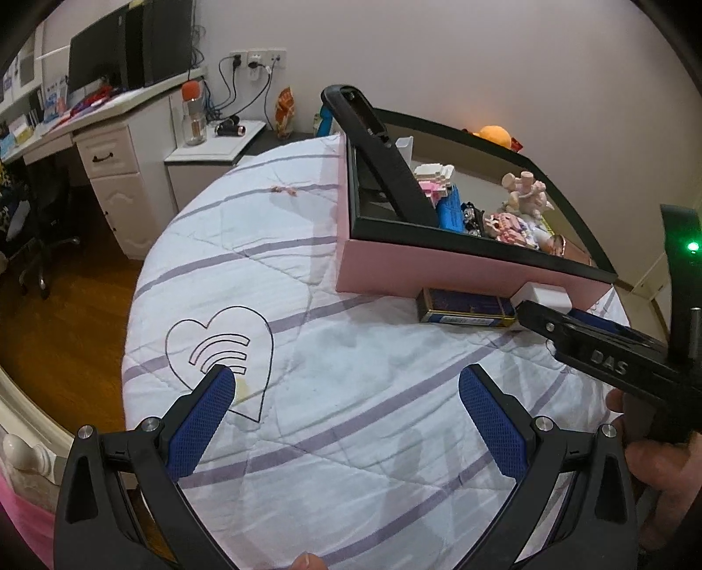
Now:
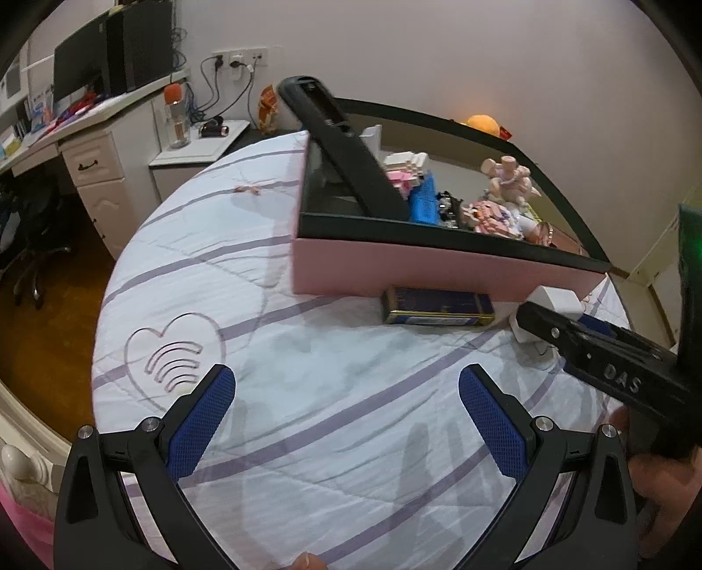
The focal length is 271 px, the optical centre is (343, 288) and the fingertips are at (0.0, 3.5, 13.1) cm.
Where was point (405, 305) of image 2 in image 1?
[439, 305]
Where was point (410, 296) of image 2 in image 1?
[442, 297]
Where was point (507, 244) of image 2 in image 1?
[525, 253]
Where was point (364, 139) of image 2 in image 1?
[399, 149]
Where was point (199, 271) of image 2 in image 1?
[242, 265]
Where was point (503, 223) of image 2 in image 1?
[521, 234]
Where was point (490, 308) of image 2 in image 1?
[511, 310]
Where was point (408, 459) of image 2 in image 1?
[444, 444]
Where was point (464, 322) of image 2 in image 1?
[489, 322]
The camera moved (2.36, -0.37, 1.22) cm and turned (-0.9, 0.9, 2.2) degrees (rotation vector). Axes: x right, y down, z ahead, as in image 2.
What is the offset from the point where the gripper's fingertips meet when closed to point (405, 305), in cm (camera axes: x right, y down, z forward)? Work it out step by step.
Same point in image 1: (439, 305)
Lens distortion: too large to triangulate
Depth by eye ≈ 15.6 cm
Right of the camera = (x - centre x) × depth / focal length = (405 - 343) × 15.6 / 271 = 3.6 cm
Down from the camera = (y - centre y) × depth / focal length = (305 - 288) × 15.6 / 271 = 1.0 cm
Offset = (right, down, depth) - fingertips = (3.6, 1.0, 15.6) - (0.0, 3.5, 13.1) = (3.6, -2.5, 2.5) cm
Between the fingers? no
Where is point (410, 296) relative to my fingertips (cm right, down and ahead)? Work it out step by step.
Same point in image 1: (442, 297)
Lens distortion: too large to triangulate
Depth by eye ≈ 16.0 cm
Right of the camera = (x - centre x) × depth / focal length = (410 - 343) × 16.0 / 271 = 4.0 cm
Down from the camera = (y - centre y) × depth / focal length = (296 - 288) × 16.0 / 271 = 0.5 cm
Offset = (right, down, depth) - fingertips = (4.0, 0.5, 16.0) - (0.0, 3.5, 13.1) = (4.0, -3.0, 2.9) cm
Between the fingers? no
